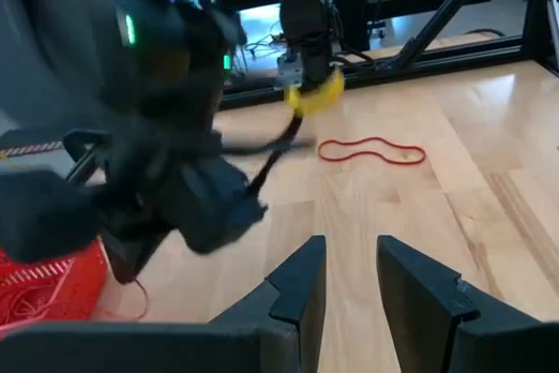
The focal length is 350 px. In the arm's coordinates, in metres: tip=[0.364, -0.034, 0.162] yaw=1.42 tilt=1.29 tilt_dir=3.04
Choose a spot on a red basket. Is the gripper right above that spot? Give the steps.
Red basket: at (38, 284)
Where the gripper would land: below the picture
Offset right in the picture: about -0.336 m
Offset up in the picture: about 0.155 m
Picture right, in the arm's axes = (cos(yaw), sin(yaw)) = (cos(1.42), sin(1.42)) = (0.150, 0.989)
Picture up, in the arm's axes = (-sin(yaw), cos(yaw)) = (-0.989, 0.150)
Move = offset right * picture right + offset up * picture up = -0.336 * (0.150, 0.989) + 0.155 * (-0.989, 0.150) = (-0.204, -0.309) m
New position = tip + move = (0.364, -0.034) + (-0.204, -0.309) = (0.160, -0.343) m
Length of the move = sqrt((-0.204)^2 + (-0.309)^2) = 0.370 m
Lined up (within 0.02 m)? 0.370 >= 0.02, so no
